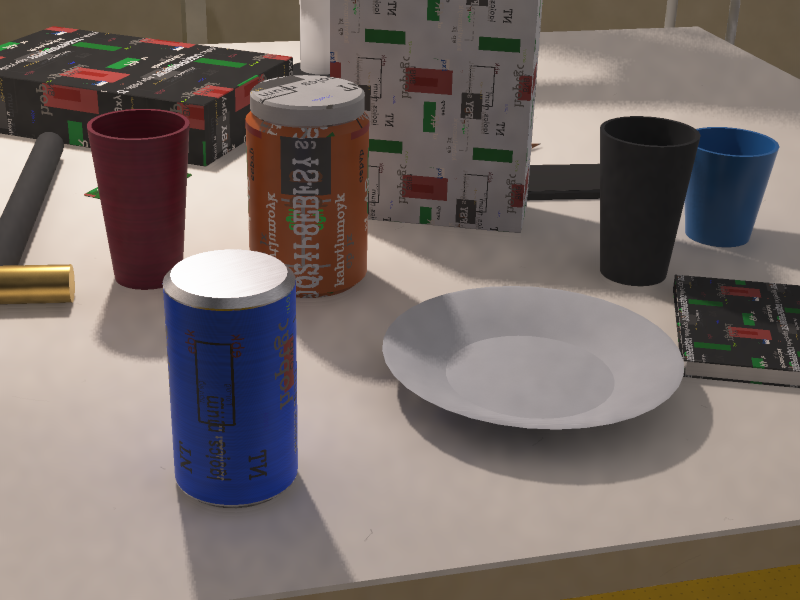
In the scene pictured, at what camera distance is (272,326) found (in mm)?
604

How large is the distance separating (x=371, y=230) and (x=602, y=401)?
30.5 cm

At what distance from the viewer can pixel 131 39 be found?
1283mm

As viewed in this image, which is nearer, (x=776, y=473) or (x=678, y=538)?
(x=678, y=538)

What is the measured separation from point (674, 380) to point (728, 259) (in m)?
0.248

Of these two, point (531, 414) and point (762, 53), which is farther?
point (762, 53)

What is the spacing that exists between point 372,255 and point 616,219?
187 millimetres

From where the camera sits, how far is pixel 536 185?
3.494 feet

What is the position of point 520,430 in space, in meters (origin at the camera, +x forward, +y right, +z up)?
(0.721, 0.070, -0.076)

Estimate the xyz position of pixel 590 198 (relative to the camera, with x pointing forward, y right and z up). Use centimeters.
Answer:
(106.1, 16.4, 8.7)

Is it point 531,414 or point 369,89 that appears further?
point 369,89

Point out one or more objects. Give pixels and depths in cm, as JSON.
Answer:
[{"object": "cup", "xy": [727, 185], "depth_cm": 94.4}]

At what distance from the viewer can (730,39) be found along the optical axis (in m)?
2.059

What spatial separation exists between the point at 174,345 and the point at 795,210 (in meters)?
0.636

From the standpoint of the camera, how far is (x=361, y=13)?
934mm

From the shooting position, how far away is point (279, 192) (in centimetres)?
83.4

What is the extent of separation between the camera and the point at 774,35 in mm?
3893

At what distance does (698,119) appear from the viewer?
1.276 m
